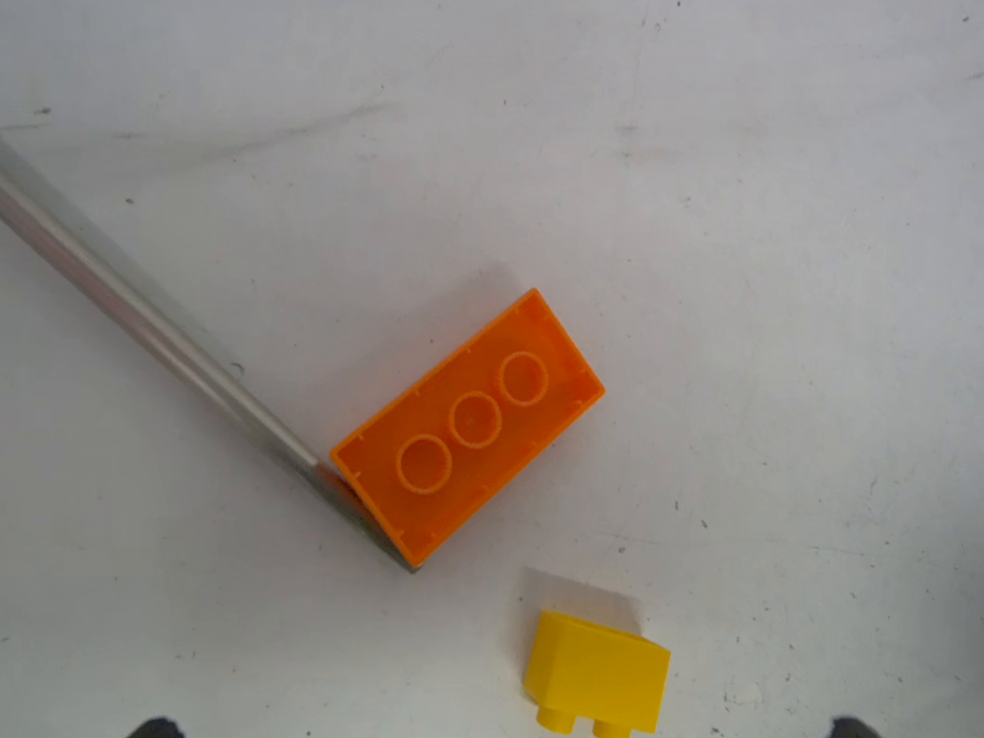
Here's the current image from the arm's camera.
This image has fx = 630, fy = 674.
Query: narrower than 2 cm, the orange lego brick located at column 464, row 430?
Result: no
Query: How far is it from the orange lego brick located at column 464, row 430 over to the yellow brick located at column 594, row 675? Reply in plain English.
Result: That's roughly 6.3 cm.
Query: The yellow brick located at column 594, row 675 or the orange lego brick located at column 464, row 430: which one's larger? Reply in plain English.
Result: The orange lego brick is physically larger.
